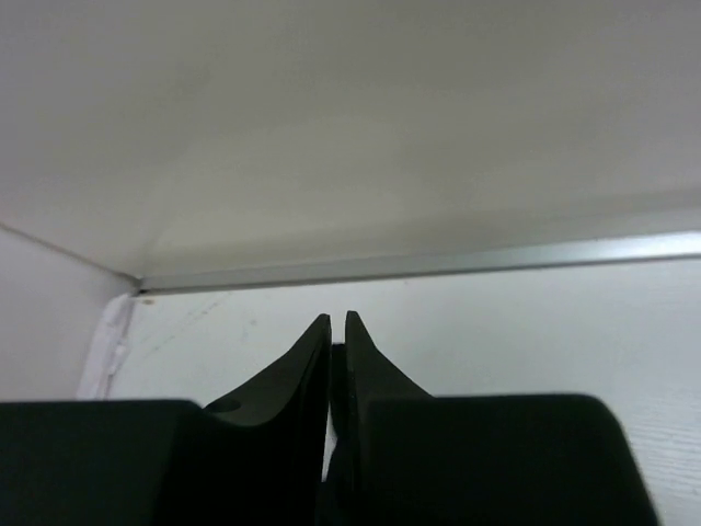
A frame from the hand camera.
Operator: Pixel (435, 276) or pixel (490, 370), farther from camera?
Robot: Pixel (435, 276)
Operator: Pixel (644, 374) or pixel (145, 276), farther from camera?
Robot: Pixel (145, 276)
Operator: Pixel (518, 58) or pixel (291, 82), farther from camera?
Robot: Pixel (291, 82)
